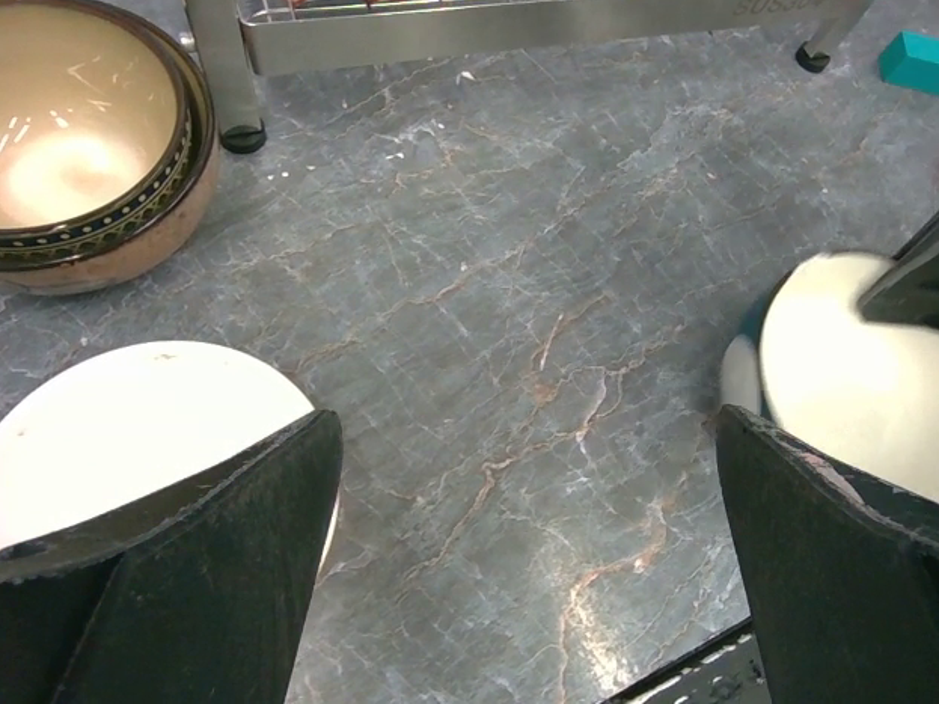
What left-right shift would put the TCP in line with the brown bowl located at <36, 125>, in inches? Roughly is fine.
For the brown bowl located at <36, 125>: 8 in left.
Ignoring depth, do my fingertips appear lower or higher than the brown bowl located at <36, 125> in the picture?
The fingertips are lower in the picture.
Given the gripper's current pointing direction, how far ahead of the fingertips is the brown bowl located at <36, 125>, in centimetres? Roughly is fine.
The brown bowl located at <36, 125> is 17 cm ahead.
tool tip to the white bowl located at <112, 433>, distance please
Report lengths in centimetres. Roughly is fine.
The white bowl located at <112, 433> is 18 cm away.
